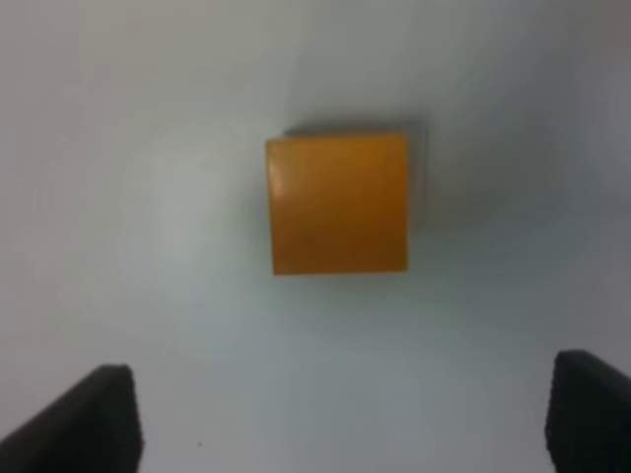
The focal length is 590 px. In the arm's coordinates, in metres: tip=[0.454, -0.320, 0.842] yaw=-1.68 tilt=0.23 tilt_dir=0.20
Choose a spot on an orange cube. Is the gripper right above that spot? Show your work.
Orange cube: pixel (338, 203)
Where the gripper would land: (344, 279)
Gap right in the picture: about -0.001 m
Gap up in the picture: about 0.032 m
Picture right, in the arm's axes = (cos(yaw), sin(yaw)) = (cos(-1.68), sin(-1.68)) = (-0.109, -0.994)
Picture up, in the arm's axes = (-sin(yaw), cos(yaw)) = (0.994, -0.109)
Move = gap right * picture right + gap up * picture up = -0.001 * (-0.109, -0.994) + 0.032 * (0.994, -0.109) = (0.032, -0.002) m
Target = tip + move = (0.454, -0.320) + (0.032, -0.002) = (0.486, -0.322) m
Distance to move = sqrt(0.032^2 + (-0.002)^2) = 0.032 m
Lined up (within 0.02 m)? 0.032 >= 0.02, so no
